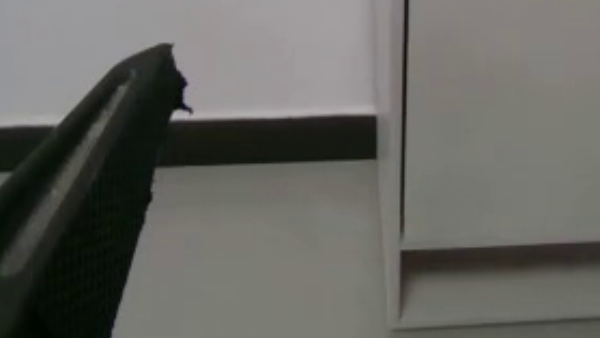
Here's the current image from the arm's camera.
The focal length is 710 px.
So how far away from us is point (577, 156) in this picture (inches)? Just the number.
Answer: 20.0
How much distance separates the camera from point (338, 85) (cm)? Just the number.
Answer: 74.4
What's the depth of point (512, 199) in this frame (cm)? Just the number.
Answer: 53.9
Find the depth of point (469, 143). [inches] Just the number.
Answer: 19.6
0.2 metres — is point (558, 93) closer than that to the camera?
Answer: No
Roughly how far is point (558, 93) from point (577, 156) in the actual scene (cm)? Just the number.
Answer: 6.7
